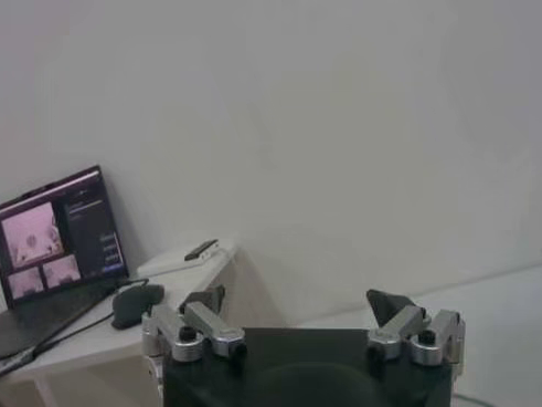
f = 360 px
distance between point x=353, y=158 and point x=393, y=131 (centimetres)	8.7
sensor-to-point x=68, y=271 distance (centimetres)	84.3
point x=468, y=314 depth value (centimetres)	58.3
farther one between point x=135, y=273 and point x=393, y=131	point x=135, y=273
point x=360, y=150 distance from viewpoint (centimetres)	67.6
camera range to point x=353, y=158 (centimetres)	68.2
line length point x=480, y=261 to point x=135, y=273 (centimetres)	72.7
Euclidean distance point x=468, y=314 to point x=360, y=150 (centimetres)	33.5
